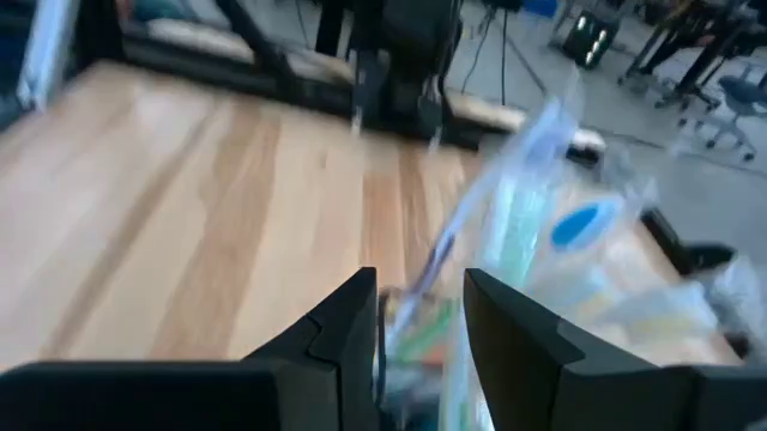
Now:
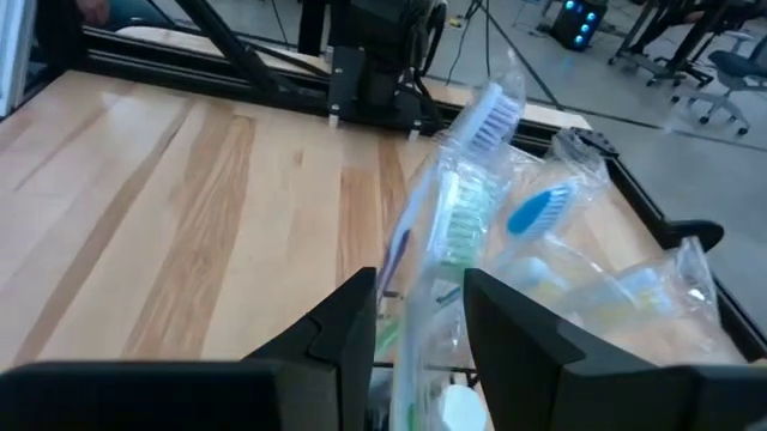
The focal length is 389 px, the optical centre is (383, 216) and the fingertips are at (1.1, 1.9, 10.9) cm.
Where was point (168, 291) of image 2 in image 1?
[197, 284]
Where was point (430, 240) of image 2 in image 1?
[484, 249]
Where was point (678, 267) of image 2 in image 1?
[728, 284]
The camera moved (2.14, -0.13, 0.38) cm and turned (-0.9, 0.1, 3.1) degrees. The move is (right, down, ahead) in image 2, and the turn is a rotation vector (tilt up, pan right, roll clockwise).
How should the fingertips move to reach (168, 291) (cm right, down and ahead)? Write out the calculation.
In image 1: (197, 284)
Lens distortion: small
Without the rotation = (197, 284) rotated by (0.9, -0.1, -3.1) degrees = (200, 288)
Shift in x = 200 − 168 = 32 px
Pixels from centre = 200 − 383 = -183 px
Depth = (focal length × move right − pixels from centre × move ahead) ÷ shift = (389 × 2.14 − (-183) × 0.38) ÷ 32 = (832.46 − (-69.54)) ÷ 32 = 902 ÷ 32 = 28.2 cm
Right of the camera = (x − centre x) × depth ÷ focal length = (168 − 383) × 28.2 ÷ 389 = -15.6 cm
Down from the camera = (y − centre y) × depth ÷ focal length = (291 − 216) × 28.2 ÷ 389 = 5.4 cm
From the fingertips = (right, down, depth) − fingertips = (-15.6, 5.4, 28.2) − (1.1, 1.9, 10.9) = (-16.7, 3.5, 17.3) cm
Between the fingers? no
